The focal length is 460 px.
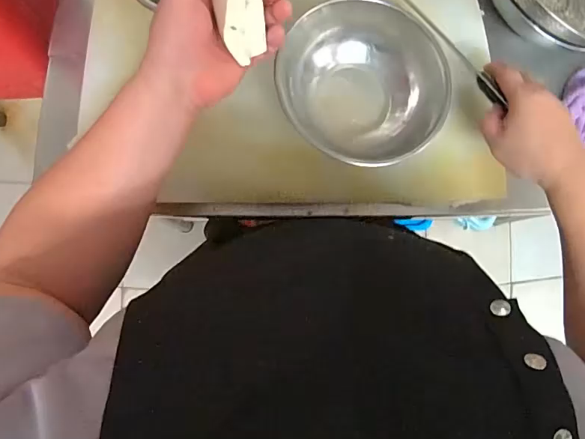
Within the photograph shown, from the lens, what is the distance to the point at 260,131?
527 mm

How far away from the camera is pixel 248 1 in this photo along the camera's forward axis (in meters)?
0.330

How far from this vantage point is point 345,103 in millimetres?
467

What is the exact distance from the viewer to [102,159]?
303mm

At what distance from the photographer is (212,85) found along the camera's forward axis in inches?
13.72

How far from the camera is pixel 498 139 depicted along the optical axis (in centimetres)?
40.8

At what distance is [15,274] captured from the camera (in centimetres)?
28.7

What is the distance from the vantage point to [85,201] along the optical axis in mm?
296
